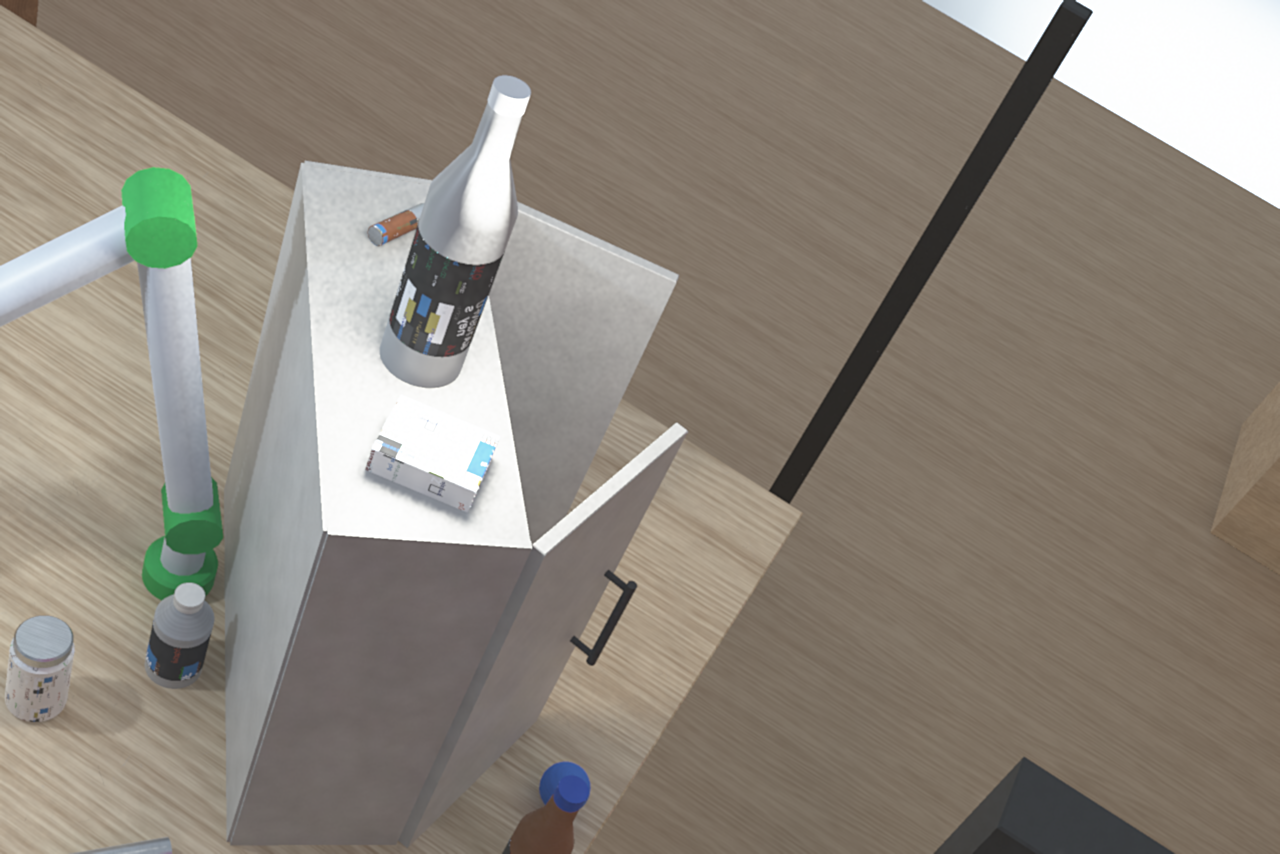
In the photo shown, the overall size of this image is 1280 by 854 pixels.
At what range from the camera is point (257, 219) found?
223.6 cm

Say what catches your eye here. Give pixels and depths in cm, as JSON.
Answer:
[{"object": "bottle", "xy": [179, 638], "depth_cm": 162.1}]

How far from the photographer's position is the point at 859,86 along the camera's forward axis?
5010 mm

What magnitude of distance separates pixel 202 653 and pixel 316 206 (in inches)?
19.69

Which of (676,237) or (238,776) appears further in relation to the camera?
(676,237)

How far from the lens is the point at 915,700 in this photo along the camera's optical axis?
329.1 cm

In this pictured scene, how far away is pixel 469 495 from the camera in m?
1.297

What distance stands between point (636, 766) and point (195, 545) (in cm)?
55.8

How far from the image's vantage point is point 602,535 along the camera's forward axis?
1451 millimetres

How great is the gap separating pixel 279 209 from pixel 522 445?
67.6 cm

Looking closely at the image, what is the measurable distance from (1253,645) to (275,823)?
9.455 ft

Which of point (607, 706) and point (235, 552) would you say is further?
point (607, 706)

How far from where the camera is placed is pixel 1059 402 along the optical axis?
13.769 ft

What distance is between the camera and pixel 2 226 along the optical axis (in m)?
2.060

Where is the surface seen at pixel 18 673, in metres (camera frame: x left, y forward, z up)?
(0.612, 1.544, -0.243)

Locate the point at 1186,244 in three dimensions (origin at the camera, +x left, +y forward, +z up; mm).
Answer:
(-1749, 5023, 584)

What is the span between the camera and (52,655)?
5.036 feet

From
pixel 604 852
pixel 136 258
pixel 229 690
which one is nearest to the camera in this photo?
pixel 136 258
